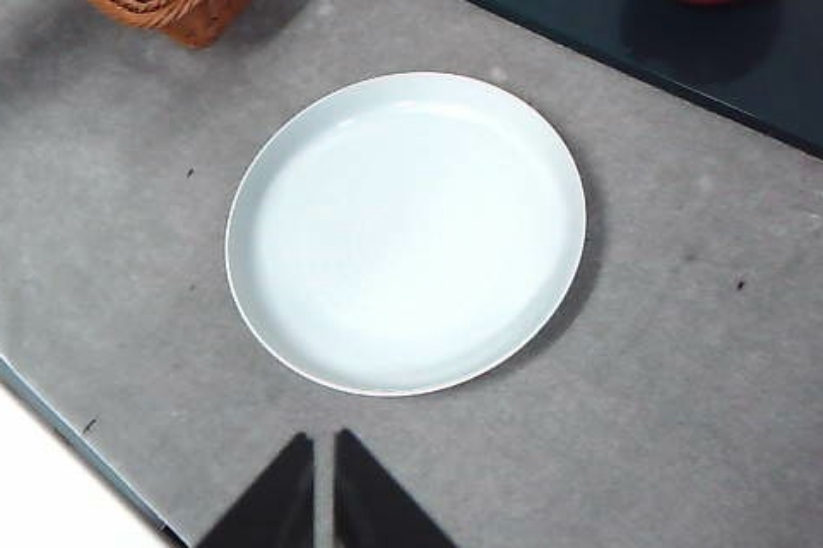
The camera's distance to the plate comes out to 16 inches.
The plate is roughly 7 inches across.
